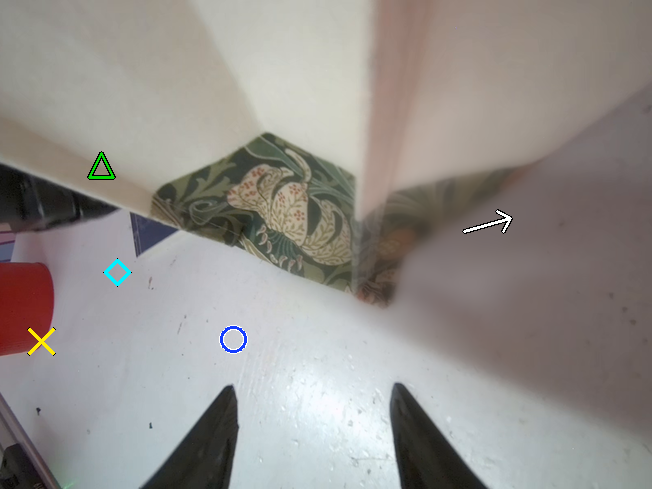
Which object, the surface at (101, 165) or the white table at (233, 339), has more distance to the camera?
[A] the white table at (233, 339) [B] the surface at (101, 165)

A

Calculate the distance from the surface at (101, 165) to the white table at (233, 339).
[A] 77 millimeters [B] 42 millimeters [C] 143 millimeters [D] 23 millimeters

C

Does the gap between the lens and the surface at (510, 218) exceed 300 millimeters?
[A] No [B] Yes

A

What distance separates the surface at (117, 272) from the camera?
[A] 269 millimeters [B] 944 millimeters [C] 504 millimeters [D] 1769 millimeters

A

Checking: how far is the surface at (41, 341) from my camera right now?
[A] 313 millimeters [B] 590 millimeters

A

